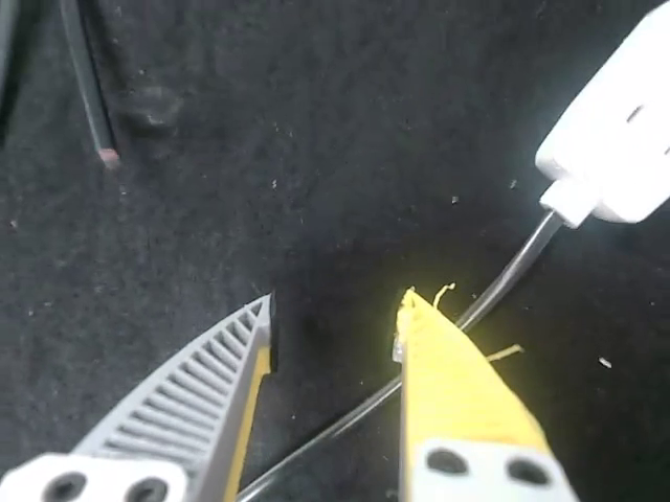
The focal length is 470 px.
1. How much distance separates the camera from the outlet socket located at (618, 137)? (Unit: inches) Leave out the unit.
4.5
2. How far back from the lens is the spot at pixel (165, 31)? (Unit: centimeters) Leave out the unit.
13.0
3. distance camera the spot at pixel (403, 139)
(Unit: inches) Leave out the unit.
5.1
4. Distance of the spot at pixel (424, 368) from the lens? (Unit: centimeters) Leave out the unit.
9.8
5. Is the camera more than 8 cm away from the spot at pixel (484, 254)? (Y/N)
Y
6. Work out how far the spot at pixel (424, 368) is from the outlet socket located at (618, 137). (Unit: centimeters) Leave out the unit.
7.3
